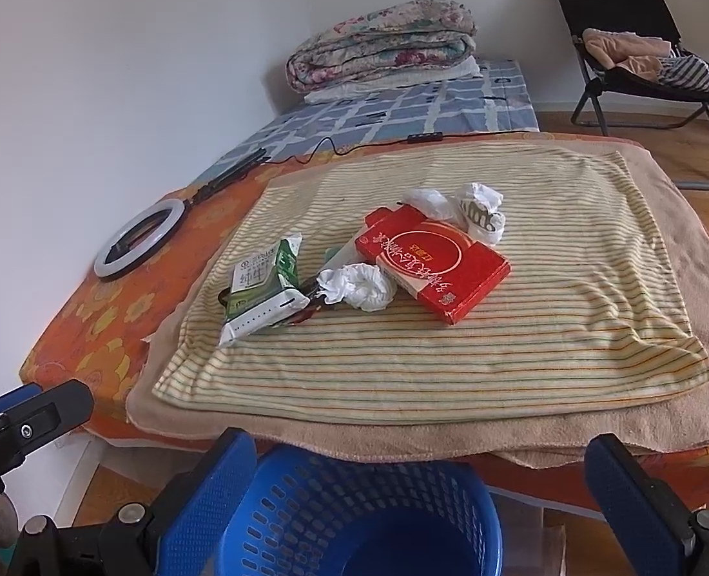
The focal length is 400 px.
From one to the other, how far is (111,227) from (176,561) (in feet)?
3.354

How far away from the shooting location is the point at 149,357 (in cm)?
43.8

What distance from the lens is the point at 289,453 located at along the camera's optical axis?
361mm

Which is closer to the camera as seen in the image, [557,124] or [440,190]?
[440,190]

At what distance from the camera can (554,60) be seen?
147.3cm

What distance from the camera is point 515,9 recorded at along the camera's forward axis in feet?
4.574

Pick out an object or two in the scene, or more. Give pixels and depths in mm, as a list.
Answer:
- crumpled white tissue (359,287): 364 mm
- red flat box (437,268): 343 mm
- empty blue basket (359,564): 452 mm
- black chair (620,4): 1062 mm

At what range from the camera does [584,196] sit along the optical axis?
1.384 feet

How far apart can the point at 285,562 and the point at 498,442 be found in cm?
29.2

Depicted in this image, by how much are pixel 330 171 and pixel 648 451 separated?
602 mm

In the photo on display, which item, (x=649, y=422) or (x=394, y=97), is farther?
(x=394, y=97)

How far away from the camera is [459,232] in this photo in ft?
1.182

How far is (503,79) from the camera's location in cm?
117.1

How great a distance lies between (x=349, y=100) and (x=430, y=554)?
1421 millimetres

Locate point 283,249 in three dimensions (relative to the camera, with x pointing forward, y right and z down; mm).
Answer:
(422, -77, -42)

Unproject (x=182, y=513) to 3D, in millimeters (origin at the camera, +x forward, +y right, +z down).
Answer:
(74, -42, 50)

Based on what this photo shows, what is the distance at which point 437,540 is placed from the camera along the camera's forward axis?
434mm

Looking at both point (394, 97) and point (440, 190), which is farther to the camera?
point (394, 97)
